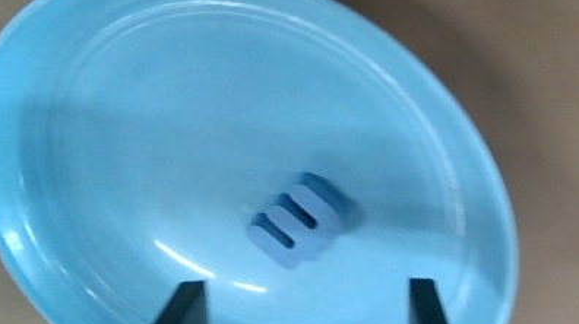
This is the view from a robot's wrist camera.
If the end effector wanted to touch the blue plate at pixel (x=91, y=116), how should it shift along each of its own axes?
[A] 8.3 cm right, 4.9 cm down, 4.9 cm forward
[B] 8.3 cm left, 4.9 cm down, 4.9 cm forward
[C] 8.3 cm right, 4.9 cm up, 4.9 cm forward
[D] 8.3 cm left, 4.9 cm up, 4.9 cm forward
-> [D] 8.3 cm left, 4.9 cm up, 4.9 cm forward
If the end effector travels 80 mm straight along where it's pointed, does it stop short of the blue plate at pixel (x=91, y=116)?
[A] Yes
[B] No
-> [B] No
